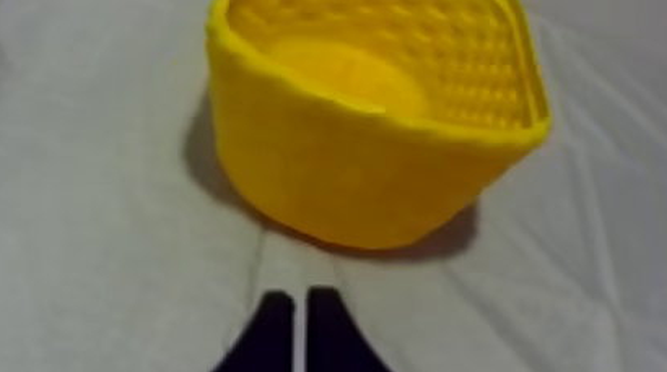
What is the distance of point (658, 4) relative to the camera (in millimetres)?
637

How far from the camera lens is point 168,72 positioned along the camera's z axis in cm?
40.8

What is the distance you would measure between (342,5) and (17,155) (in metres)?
0.257

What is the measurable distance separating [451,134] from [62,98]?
239 mm

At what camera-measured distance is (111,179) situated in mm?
336

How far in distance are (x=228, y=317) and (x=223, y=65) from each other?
0.121 meters

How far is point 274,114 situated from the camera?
28.2 centimetres

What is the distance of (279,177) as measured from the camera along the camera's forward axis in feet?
1.030

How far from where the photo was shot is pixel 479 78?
41.6 centimetres

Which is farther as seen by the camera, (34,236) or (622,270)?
(622,270)

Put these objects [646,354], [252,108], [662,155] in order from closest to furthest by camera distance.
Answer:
1. [252,108]
2. [646,354]
3. [662,155]

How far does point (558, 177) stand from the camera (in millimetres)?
457

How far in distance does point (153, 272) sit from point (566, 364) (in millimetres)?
237

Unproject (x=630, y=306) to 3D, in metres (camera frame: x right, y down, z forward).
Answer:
(0.200, 0.083, 0.389)

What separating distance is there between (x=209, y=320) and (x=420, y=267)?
128 millimetres

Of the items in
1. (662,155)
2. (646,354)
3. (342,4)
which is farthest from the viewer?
(662,155)

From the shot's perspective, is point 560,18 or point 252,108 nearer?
point 252,108

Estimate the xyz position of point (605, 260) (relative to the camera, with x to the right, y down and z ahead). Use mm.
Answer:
(191, 53, 412)

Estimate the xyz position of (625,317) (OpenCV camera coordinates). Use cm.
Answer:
(19.3, 8.8, 38.0)

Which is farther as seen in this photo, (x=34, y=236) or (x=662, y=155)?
(x=662, y=155)

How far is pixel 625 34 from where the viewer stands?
0.662m

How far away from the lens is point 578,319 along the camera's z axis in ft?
1.205

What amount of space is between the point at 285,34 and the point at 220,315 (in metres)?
0.234
